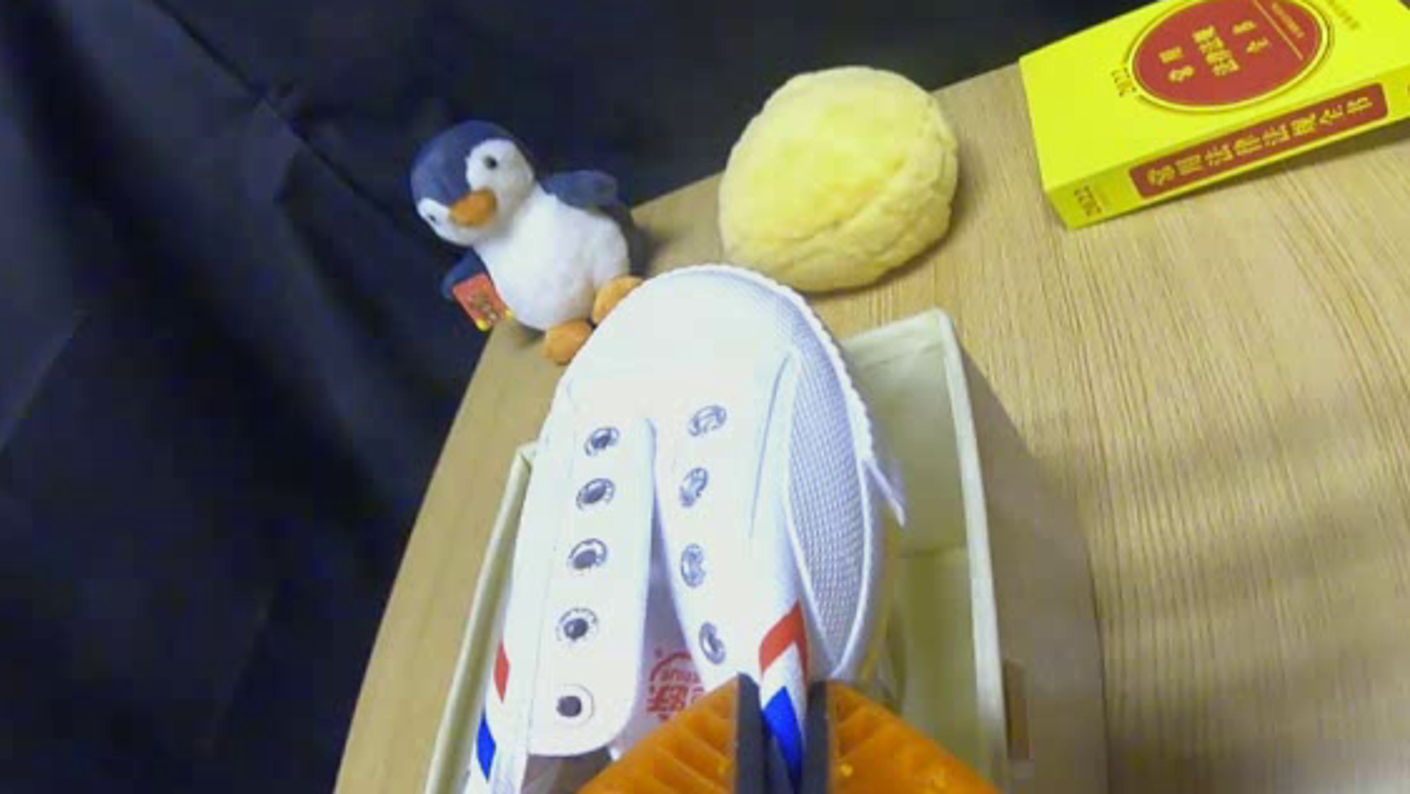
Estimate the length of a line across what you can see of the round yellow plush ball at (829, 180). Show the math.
Actual span ≈ 14.6 cm
Edge pixels: (722, 180), (955, 180)
Span in pixels = 955 - 722 = 233 px
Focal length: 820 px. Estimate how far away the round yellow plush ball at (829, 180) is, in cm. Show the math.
Distance from the camera = focal length × actual span / span in pixels = 820 × 14.6 / 233 = 51.4 cm
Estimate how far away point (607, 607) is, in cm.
15.3
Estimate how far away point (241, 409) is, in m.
0.835
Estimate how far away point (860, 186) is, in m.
0.474
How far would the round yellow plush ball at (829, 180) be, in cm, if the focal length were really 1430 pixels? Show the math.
Distance from the camera = focal length × actual span / span in pixels = 1430 × 14.6 / 233 = 89.6 cm
